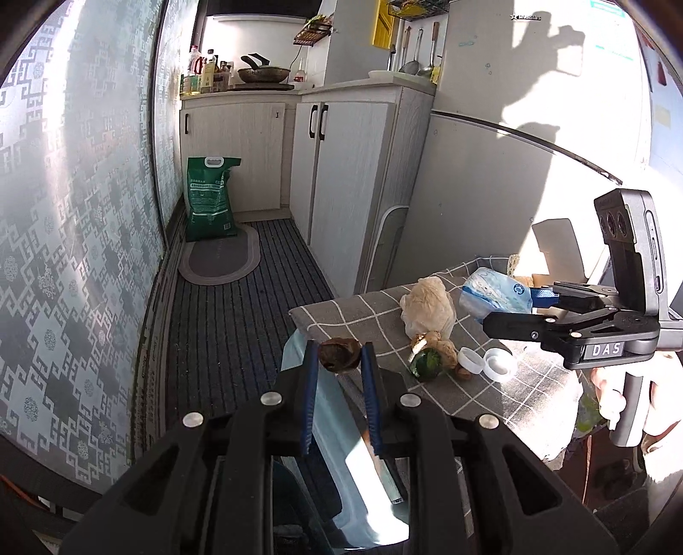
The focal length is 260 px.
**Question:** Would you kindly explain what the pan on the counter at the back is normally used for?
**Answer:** It is normally used for cooking food on a stove.

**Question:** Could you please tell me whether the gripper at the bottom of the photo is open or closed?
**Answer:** Partly closed, holding a brown object.

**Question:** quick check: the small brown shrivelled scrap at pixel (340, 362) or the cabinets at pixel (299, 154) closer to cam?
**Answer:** Should be the small brown shrivelled scrap.

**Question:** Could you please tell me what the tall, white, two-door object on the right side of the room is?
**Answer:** It is a refrigerator.

